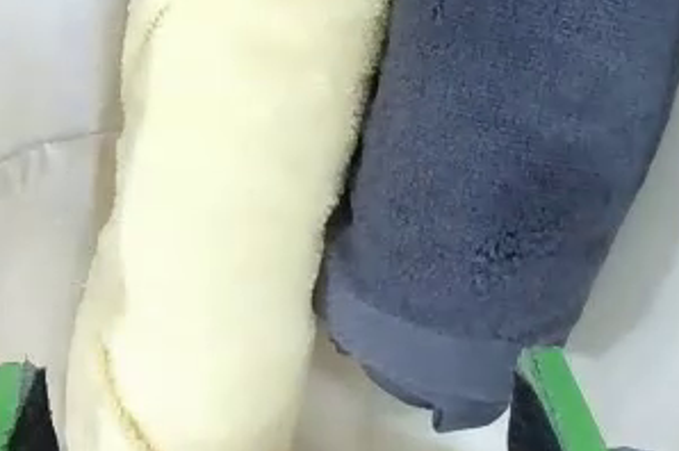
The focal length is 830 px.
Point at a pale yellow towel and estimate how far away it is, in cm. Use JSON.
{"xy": [215, 137], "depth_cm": 22.4}
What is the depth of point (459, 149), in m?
0.200
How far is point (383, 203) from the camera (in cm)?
21.6
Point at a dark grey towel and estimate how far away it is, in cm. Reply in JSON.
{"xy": [534, 44], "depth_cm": 18.4}
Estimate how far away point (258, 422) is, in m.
0.246
